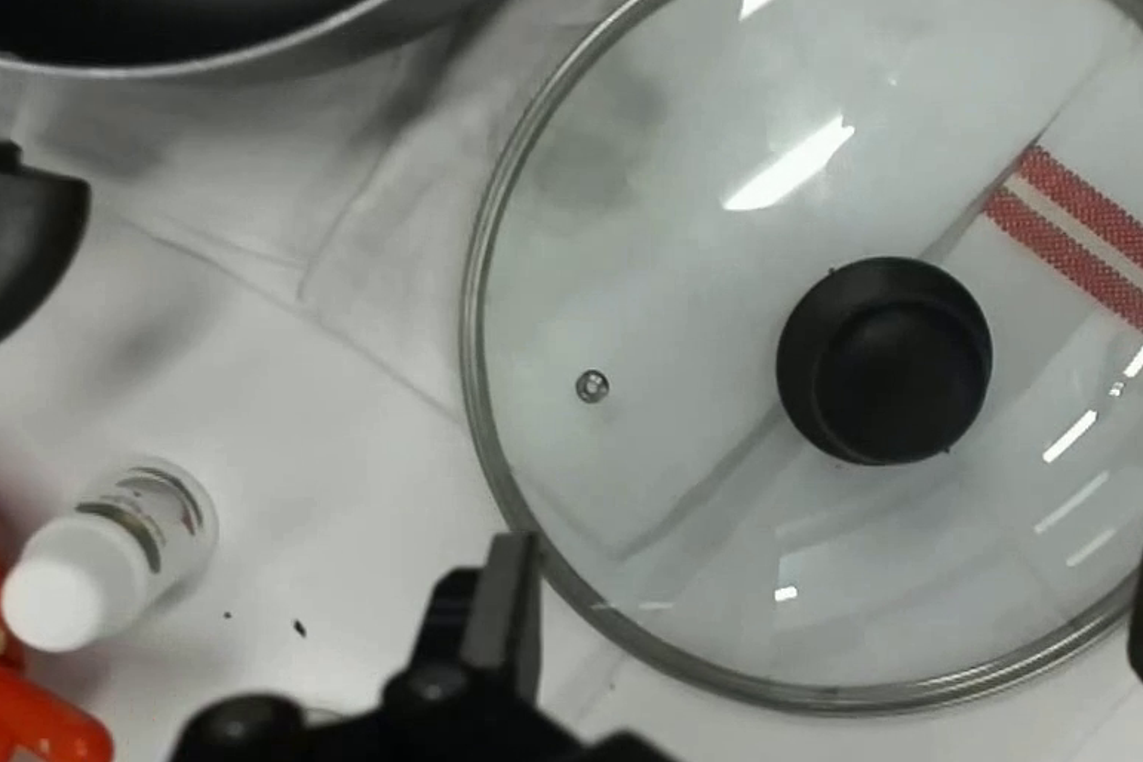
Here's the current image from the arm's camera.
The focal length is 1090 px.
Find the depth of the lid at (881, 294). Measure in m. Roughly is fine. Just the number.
0.28
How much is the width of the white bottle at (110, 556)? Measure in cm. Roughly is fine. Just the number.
4
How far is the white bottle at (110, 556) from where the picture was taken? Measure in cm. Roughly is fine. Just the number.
32
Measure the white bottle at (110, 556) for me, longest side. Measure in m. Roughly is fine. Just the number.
0.07
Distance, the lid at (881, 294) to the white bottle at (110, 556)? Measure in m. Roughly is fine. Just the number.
0.23
